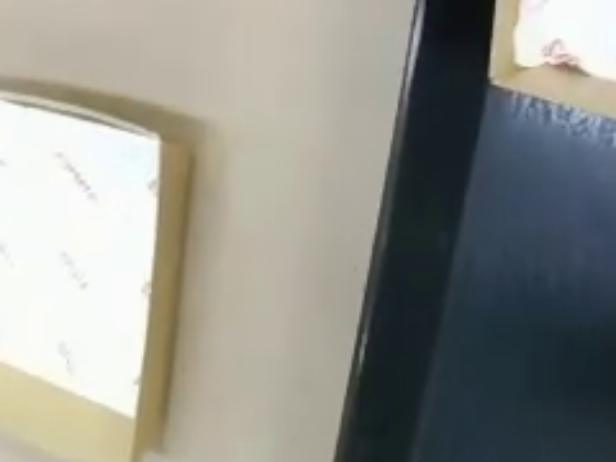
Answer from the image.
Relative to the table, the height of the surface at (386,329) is 1.0 in.
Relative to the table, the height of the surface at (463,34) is 0.6 in.
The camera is 11.6 in above the table.
